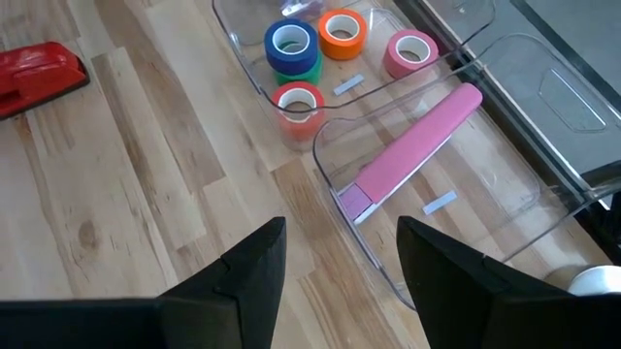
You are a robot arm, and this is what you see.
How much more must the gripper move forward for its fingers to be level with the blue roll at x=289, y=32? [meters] ~0.303 m
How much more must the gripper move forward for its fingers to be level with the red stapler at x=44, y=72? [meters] ~0.271 m
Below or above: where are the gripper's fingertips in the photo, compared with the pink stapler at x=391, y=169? Below
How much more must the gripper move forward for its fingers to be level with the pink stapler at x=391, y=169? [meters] ~0.182 m
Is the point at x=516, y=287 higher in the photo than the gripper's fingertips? No
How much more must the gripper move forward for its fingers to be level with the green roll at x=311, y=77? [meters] ~0.301 m
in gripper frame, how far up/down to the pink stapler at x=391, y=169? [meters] Down by 0.043 m
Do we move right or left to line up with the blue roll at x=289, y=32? Left
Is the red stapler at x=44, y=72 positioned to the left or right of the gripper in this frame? Left
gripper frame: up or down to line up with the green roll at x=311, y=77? Up
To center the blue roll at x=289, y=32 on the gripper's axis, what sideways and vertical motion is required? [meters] Left by 0.040 m, up by 0.082 m
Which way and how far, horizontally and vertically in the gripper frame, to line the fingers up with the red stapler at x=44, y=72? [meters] Left by 0.313 m, up by 0.040 m
